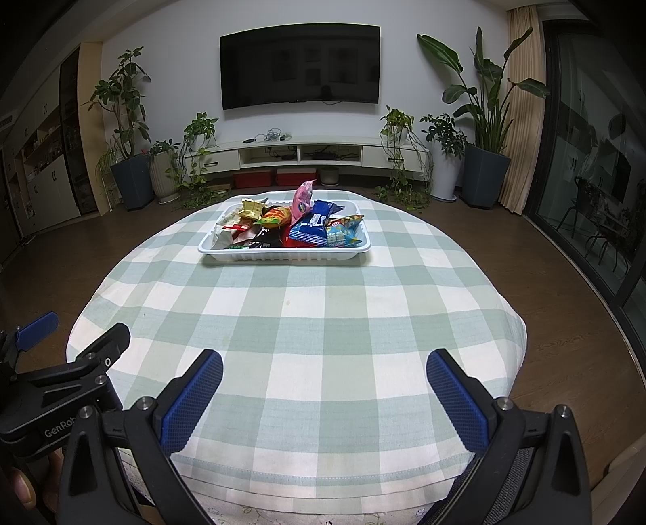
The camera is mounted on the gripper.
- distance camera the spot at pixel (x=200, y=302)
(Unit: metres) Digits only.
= 0.31
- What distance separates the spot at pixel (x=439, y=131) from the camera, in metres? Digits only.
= 1.55
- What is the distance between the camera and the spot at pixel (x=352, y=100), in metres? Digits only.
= 1.65
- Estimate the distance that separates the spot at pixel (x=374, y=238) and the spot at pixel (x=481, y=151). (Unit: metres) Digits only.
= 1.81
